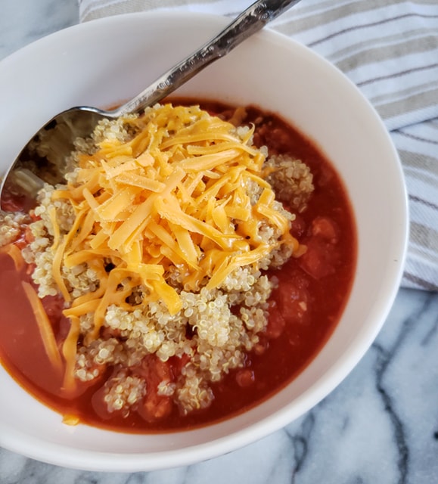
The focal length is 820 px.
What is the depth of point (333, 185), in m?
0.336
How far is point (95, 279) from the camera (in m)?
0.310
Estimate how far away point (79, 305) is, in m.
0.308
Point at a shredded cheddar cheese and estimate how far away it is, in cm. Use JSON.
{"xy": [164, 213], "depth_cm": 29.5}
